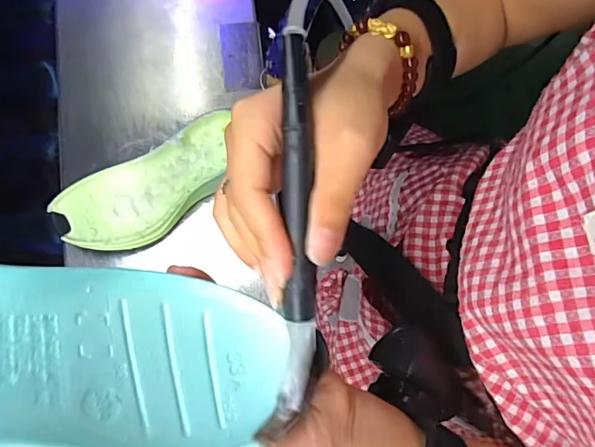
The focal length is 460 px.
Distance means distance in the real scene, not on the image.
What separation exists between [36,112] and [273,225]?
1.895ft

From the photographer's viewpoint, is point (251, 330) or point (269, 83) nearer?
point (251, 330)

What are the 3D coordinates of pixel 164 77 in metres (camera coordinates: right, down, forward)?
(-0.156, -0.172, 0.542)

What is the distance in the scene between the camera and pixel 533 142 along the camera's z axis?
0.833 ft

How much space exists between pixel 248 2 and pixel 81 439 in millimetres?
527

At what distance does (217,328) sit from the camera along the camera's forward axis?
0.733ft

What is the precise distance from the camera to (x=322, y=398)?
0.22 meters

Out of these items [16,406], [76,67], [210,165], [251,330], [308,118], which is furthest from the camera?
[76,67]

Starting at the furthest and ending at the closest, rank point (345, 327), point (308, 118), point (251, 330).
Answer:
point (345, 327) > point (251, 330) > point (308, 118)

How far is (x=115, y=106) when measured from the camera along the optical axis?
541 mm

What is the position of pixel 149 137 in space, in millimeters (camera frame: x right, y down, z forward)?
(-170, -98, 530)

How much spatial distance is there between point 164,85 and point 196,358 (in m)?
0.41

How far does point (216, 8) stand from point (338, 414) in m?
0.50

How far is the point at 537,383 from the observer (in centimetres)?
25.7

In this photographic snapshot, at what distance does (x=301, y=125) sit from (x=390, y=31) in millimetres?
93

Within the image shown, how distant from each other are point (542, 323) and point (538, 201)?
62mm

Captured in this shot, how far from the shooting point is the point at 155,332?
0.687 feet

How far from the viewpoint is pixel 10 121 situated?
630 mm

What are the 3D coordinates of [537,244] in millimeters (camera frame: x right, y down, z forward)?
(122, 11, 234)

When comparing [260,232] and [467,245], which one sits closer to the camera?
[260,232]

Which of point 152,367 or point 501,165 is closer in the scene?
point 152,367

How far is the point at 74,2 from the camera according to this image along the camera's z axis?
1.851 feet

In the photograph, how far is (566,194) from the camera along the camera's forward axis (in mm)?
226
